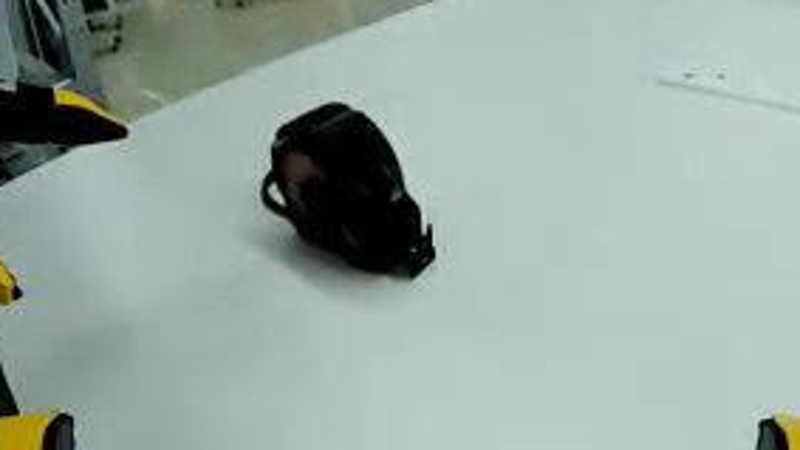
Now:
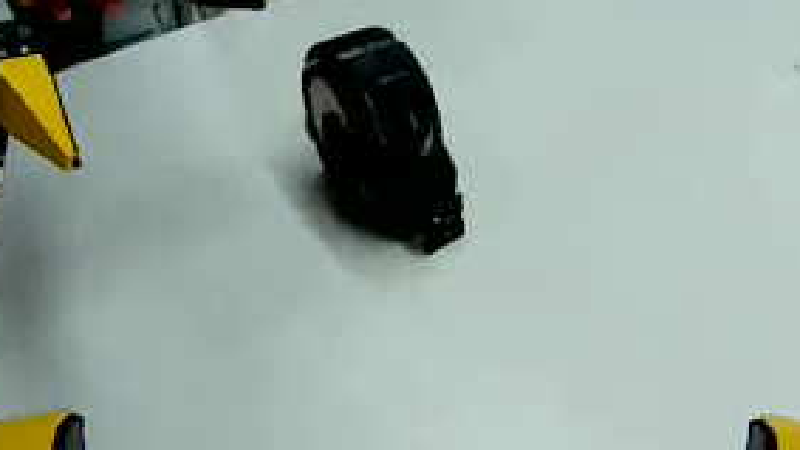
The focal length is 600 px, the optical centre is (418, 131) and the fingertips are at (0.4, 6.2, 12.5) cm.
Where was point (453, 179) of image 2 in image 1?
[418, 217]
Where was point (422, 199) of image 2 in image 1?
[397, 236]
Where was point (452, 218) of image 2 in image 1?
[425, 246]
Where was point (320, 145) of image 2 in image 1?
[292, 209]
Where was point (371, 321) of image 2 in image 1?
[368, 351]
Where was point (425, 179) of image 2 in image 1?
[397, 220]
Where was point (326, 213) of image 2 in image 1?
[310, 264]
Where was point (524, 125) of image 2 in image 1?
[450, 170]
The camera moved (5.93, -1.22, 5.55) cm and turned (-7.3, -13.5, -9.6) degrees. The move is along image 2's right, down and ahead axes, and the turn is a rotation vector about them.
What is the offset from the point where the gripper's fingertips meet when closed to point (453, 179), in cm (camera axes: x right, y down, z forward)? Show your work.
Same point in image 1: (418, 217)
Lens distortion: small
With the camera's turn undone = (418, 217) rotated by (7.3, 13.5, 9.6) degrees = (552, 152)
Disparity in x = 552 − 453 = 99 px
Pixels from centre = 552 − 418 = 134 px
Depth = (focal length × move right − pixels from centre × move ahead) ÷ disparity = (600 × 5.93 − 134 × 5.55) ÷ 99 = (3558 − 743.7) ÷ 99 = 2814.3 ÷ 99 = 28.4 cm
Right of the camera = (x − centre x) × depth ÷ focal length = (453 − 418) × 28.4 ÷ 600 = 1.7 cm
Down from the camera = (y − centre y) × depth ÷ focal length = (179 − 131) × 28.4 ÷ 600 = 2.3 cm
Offset = (right, down, depth) − fingertips = (1.7, 2.3, 28.4) − (0.4, 6.2, 12.5) = (1.3, -3.9, 15.9) cm
Between the fingers? no
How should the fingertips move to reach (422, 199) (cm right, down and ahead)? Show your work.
Same point in image 1: (397, 236)
Lens distortion: small
With the camera's turn undone = (397, 236) rotated by (7.3, 13.5, 9.6) degrees = (528, 167)
Disparity in x = 528 − 422 = 106 px
Pixels from centre = 528 − 418 = 110 px
Depth = (focal length × move right − pixels from centre × move ahead) ÷ disparity = (600 × 5.93 − 110 × 5.55) ÷ 106 = (3558 − 610.5) ÷ 106 = 2947.5 ÷ 106 = 27.8 cm
Right of the camera = (x − centre x) × depth ÷ focal length = (422 − 418) × 27.8 ÷ 600 = 0.2 cm
Down from the camera = (y − centre y) × depth ÷ focal length = (199 − 131) × 27.8 ÷ 600 = 3.2 cm
Offset = (right, down, depth) − fingertips = (0.2, 3.2, 27.8) − (0.4, 6.2, 12.5) = (-0.2, -3.0, 15.3) cm
Between the fingers? no
